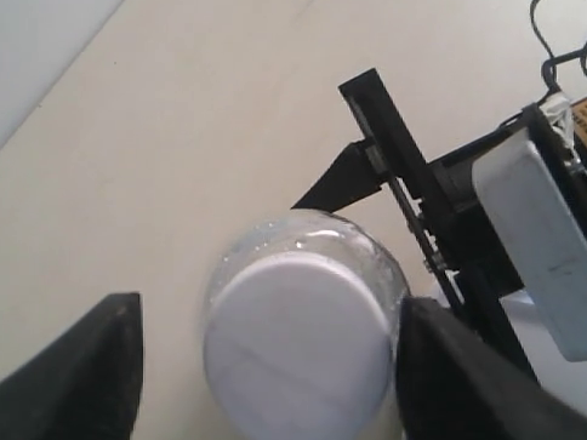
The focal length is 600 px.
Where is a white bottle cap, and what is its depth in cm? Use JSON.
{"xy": [300, 346], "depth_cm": 11.3}
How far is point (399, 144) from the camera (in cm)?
26.1
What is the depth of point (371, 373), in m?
0.111
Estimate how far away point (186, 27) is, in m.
0.468
